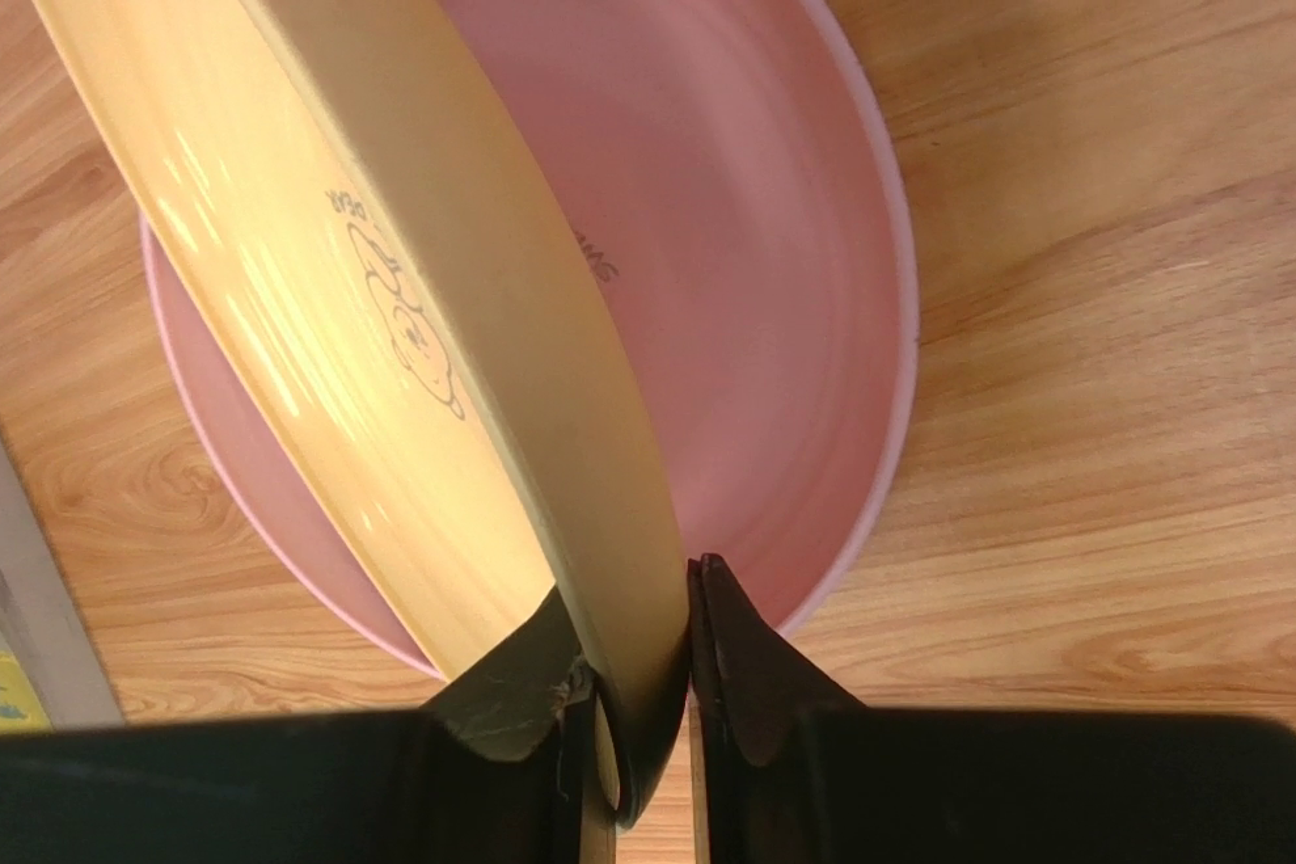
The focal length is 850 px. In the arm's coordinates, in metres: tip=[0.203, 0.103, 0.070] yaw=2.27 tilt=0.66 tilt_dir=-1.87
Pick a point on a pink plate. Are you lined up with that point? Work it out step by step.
Pink plate: pixel (758, 336)
Going straight down, the gripper lands at: (747, 473)
Gap right in the picture ≈ 0.000 m
Gap up in the picture ≈ 0.031 m
Picture right, in the arm's axes = (cos(yaw), sin(yaw)) = (cos(2.27), sin(2.27)) = (-0.644, 0.765)
Picture up, in the arm's axes = (-sin(yaw), cos(yaw)) = (-0.765, -0.644)
Move = gap right × picture right + gap up × picture up = 0.000 × (-0.644, 0.765) + 0.031 × (-0.765, -0.644) = (-0.024, -0.020) m
Target = tip + move = (0.203, 0.103) + (-0.024, -0.020) = (0.179, 0.083) m
Distance to move = √((-0.024)² + (-0.020)²) = 0.031 m
Lined up (within 0.02 m)? 0.031 ≥ 0.02, so no
